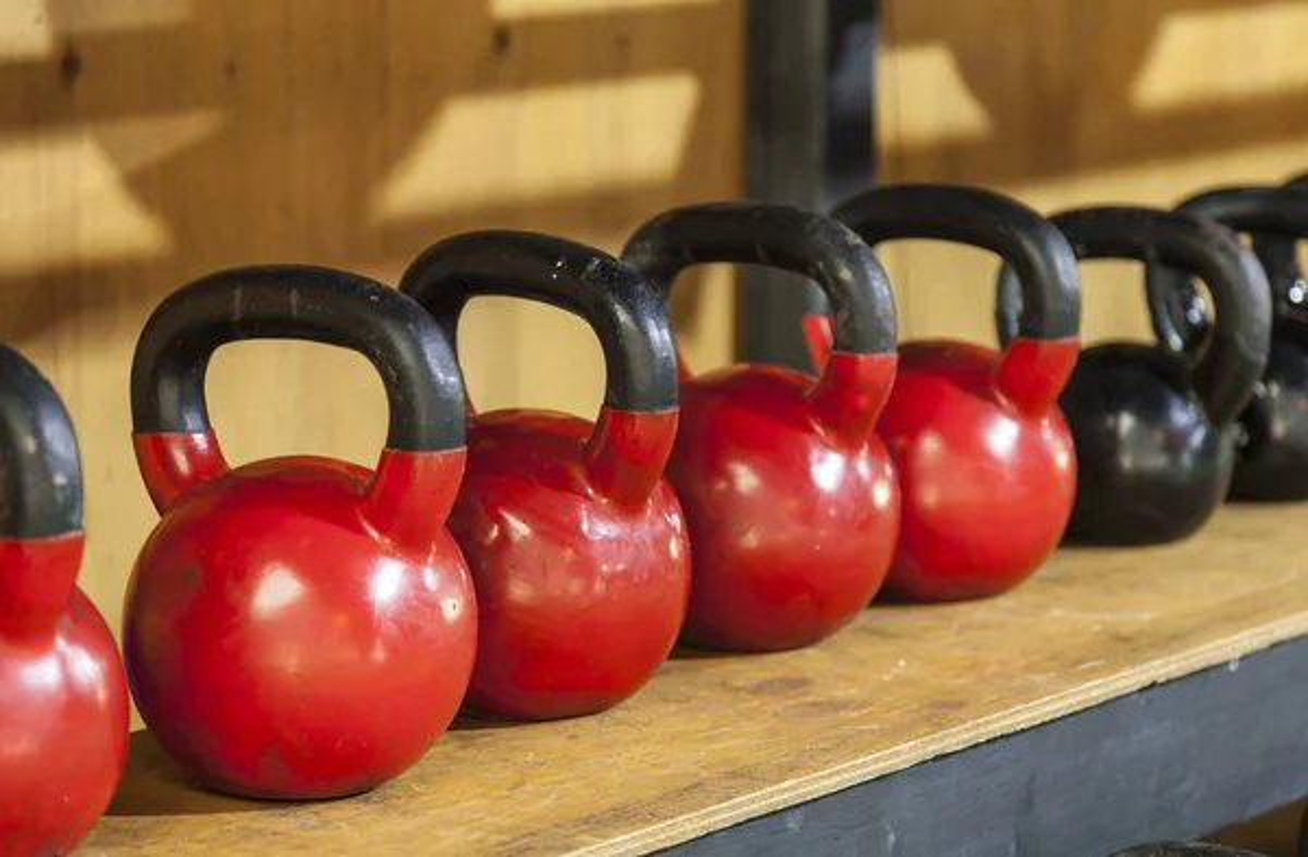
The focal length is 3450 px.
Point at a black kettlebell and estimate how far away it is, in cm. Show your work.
Pixel: (1154, 387)
Endpoints: (1141, 544), (1176, 212)
Apparent size = sqrt((1176 - 1141)^2 + (544 - 212)^2) = 334 px
Actual size: about 23.1 cm
Distance = focal length * actual size / apparent size = 3450 * 23.1 / 334 = 238.6 cm
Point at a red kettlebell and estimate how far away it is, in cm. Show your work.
Pixel: (299, 550)
Endpoints: (291, 267), (304, 799)
Apparent size = sqrt((304 - 291)^2 + (799 - 267)^2) = 532 px
Actual size: about 27.9 cm
Distance = focal length * actual size / apparent size = 3450 * 27.9 / 532 = 180.9 cm
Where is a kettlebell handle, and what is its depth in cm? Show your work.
Pixel: (315, 321)
Endpoints: (140, 343), (463, 421)
Apparent size = sqrt((463 - 140)^2 + (421 - 343)^2) = 332 px
Actual size: about 17.5 cm
Distance = focal length * actual size / apparent size = 3450 * 17.5 / 332 = 181.9 cm
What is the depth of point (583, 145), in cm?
259.1
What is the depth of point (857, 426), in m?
2.09
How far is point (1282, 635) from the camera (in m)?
2.23
